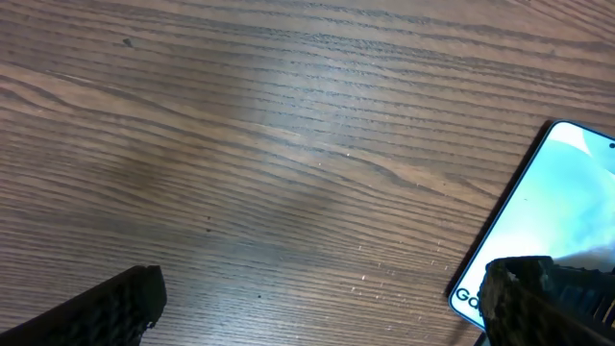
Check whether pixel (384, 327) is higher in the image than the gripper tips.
no
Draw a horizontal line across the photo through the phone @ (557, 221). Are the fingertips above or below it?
below
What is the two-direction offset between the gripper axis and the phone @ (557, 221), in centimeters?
18.9 cm to the right and 6.3 cm down
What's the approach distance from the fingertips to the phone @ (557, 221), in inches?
4.9 in
